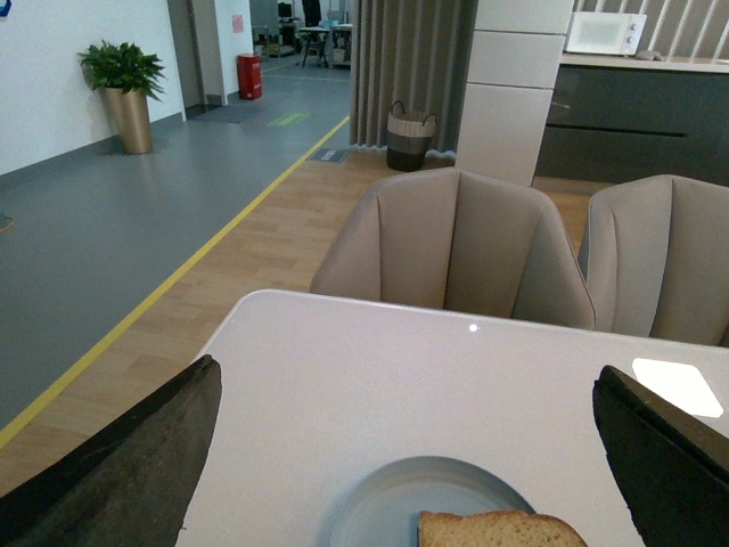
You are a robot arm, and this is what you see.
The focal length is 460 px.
Give the 3D distance separating the spot at (x=209, y=430) and the spot at (x=681, y=253). Answer in mm.
=> Around 913 millimeters
How far away does the spot at (x=265, y=437) sit from the point where this was shot, in mm?
=> Around 520 millimeters
The spot at (x=408, y=332) — depth, in mm?
=> Around 717 millimeters
Give the depth of the spot at (x=713, y=294) relative to the camera. Answer in mm.
=> Around 793 millimeters
